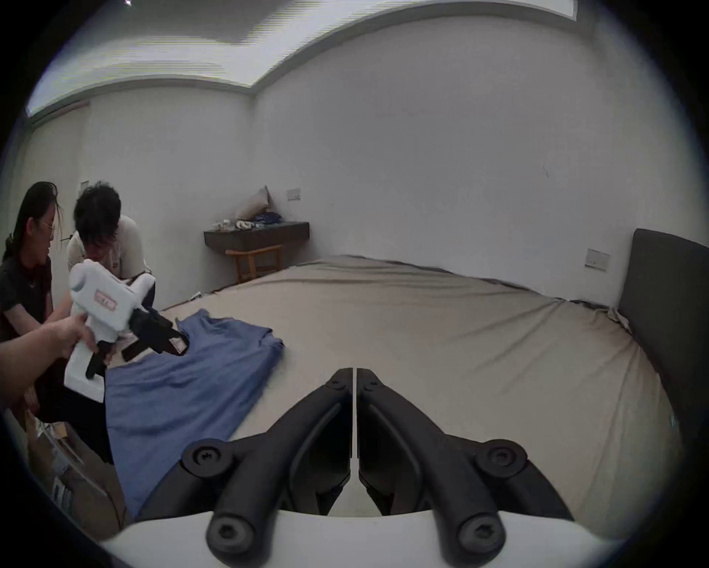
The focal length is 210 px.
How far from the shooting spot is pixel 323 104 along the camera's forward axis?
1.222 meters

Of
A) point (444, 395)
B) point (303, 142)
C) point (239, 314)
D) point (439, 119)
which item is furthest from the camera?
point (303, 142)

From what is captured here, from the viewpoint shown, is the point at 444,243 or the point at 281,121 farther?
the point at 281,121

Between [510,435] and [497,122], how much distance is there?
130.0 centimetres

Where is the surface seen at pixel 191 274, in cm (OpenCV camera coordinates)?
(-162.9, -9.5, 168.7)

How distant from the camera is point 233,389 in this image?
1.183 ft

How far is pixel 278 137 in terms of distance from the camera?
5.174ft

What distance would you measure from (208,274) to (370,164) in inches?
72.78

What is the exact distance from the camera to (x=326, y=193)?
58.12 inches

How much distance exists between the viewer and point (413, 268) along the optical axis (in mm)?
1203

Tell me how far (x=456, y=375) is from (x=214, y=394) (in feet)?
1.770

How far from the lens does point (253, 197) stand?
173.7 cm

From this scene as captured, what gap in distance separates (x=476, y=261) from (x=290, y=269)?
106.6cm

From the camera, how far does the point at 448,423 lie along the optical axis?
30.4 centimetres

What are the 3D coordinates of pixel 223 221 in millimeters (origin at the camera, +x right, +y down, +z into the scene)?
(-1105, -531, 1512)

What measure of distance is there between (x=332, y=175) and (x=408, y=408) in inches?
62.01

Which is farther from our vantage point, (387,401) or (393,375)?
(393,375)

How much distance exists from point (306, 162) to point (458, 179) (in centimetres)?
116.7

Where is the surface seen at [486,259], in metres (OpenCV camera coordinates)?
(0.720, -0.138, 0.995)

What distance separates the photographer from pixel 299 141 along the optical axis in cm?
146.4

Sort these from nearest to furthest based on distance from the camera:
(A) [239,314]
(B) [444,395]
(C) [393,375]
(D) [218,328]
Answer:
1. (B) [444,395]
2. (C) [393,375]
3. (D) [218,328]
4. (A) [239,314]

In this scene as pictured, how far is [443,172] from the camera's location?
0.985 metres

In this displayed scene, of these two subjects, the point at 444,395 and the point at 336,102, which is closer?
the point at 444,395
